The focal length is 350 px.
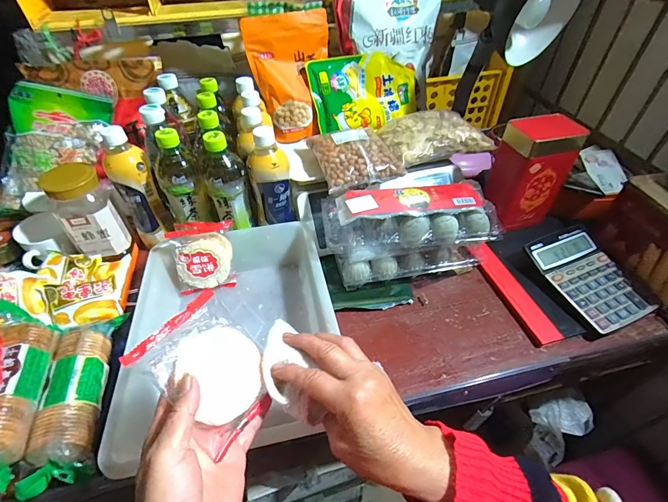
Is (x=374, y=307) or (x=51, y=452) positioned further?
(x=374, y=307)

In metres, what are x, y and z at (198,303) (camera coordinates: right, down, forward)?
(-0.118, 0.046, 0.303)

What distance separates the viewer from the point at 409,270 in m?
0.55

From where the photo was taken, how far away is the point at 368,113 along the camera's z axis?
2.280 ft

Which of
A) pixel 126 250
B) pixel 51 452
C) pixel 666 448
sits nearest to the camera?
pixel 51 452

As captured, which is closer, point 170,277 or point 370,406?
point 370,406

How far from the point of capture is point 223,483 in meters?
0.25

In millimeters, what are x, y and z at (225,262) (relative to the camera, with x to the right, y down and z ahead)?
(-168, 18, 544)

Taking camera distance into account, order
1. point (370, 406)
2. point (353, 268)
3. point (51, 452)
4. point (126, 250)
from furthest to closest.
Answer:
point (126, 250) > point (353, 268) > point (51, 452) > point (370, 406)

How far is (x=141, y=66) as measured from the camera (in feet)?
2.12

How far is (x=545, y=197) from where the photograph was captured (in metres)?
0.61

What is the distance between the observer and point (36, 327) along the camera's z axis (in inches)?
16.78

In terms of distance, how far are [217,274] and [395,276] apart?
277 mm

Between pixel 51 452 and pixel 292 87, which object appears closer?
pixel 51 452

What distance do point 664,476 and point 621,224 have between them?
58.5 centimetres

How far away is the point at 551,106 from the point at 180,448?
1.12 meters

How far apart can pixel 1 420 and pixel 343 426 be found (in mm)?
351

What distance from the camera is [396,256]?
554mm

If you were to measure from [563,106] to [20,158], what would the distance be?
1.22m

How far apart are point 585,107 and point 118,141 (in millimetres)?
998

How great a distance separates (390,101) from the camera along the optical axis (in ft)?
2.34

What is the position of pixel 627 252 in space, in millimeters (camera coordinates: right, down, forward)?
(477, 2, 568)

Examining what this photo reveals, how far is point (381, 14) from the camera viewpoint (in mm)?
674
